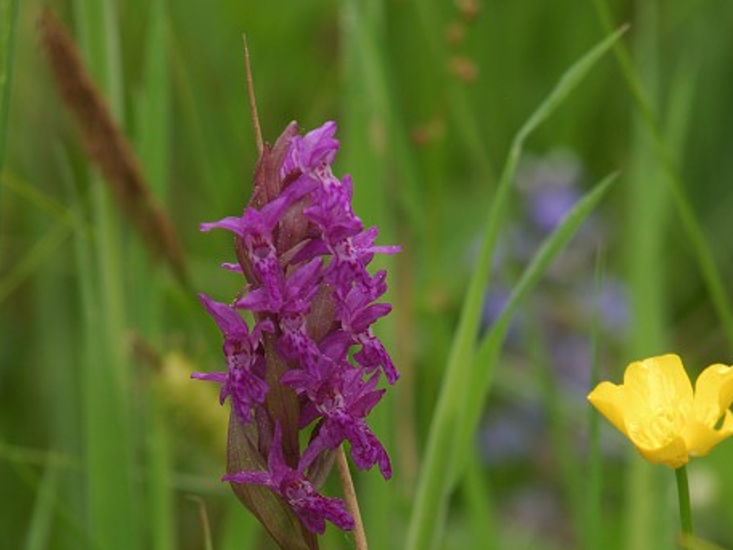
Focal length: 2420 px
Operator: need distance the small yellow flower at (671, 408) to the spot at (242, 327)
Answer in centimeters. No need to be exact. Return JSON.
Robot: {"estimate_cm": 7}
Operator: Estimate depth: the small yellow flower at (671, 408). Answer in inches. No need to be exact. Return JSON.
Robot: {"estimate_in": 16}
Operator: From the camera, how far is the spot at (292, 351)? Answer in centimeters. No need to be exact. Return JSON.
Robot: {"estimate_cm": 38}
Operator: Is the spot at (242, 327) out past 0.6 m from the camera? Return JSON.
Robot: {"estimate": false}
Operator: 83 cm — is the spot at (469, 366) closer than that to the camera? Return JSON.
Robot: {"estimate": true}
